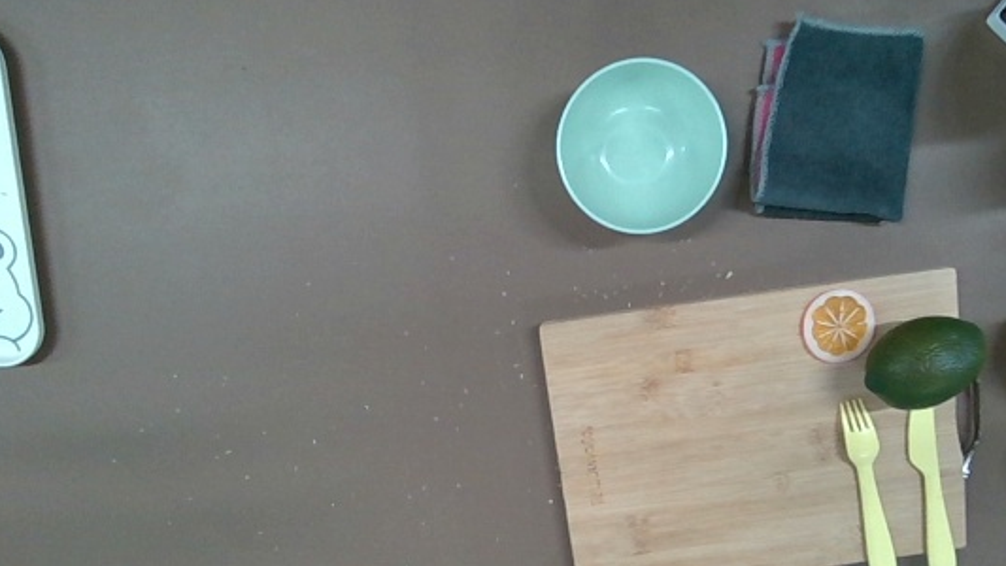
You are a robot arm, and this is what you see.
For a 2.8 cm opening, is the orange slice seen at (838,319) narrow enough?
nope
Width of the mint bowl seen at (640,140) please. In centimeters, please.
11.9 cm
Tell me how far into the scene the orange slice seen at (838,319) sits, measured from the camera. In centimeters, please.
56.7 cm
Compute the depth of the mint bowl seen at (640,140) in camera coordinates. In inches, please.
21.6 in
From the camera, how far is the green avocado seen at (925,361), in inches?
20.4 in
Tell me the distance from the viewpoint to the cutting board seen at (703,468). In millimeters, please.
594 mm
